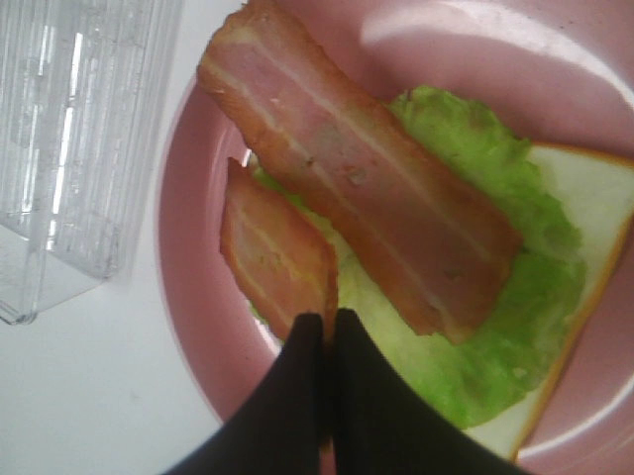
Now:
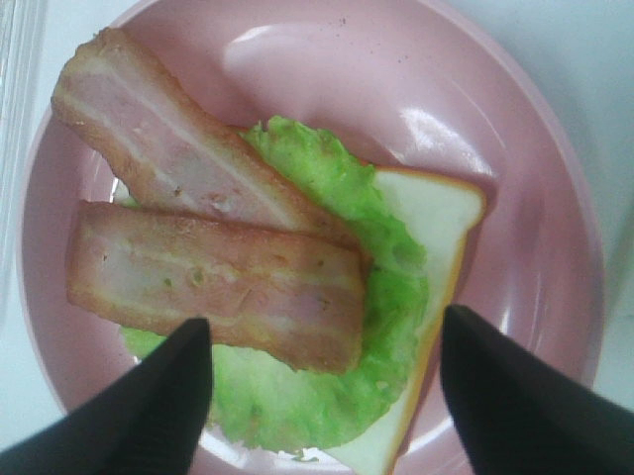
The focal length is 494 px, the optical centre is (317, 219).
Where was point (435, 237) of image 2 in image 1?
[594, 220]
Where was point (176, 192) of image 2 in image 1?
[309, 163]
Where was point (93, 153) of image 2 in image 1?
[228, 123]
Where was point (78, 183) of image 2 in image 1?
[212, 151]
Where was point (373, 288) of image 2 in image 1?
[519, 270]
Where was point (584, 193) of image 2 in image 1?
out of view
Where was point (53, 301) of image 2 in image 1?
[184, 262]
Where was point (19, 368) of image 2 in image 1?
[142, 324]
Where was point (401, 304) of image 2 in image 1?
[551, 289]
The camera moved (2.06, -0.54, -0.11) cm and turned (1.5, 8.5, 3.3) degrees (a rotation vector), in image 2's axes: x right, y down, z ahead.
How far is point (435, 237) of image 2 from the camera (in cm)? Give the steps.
Same point in image 1: (594, 220)
Lens distortion: small
Corrected for the turn = (594, 220) rotated by (-1.5, -8.5, -3.3) degrees = (504, 220)
Parallax in x = 504 − 435 = 69 px
Pixels from centre = 504 − 317 = 187 px
Depth = (focal length × move right − pixels from centre × move ahead) ÷ parallax = (494 × 2.06 − 187 × (-0.11)) ÷ 69 = (1017.64 − (-20.57)) ÷ 69 = 1038.21 ÷ 69 = 15.0 cm
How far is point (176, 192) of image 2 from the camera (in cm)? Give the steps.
Same point in image 1: (309, 163)
Lens distortion: small
Corrected for the turn = (309, 163) rotated by (-1.5, -8.5, -3.3) degrees = (232, 178)
Parallax in x = 232 − 176 = 56 px
Pixels from centre = 232 − 317 = -85 px
Depth = (focal length × move right − pixels from centre × move ahead) ÷ parallax = (494 × 2.06 − (-85) × (-0.11)) ÷ 56 = (1017.64 − 9.35) ÷ 56 = 1008.29 ÷ 56 = 18.0 cm
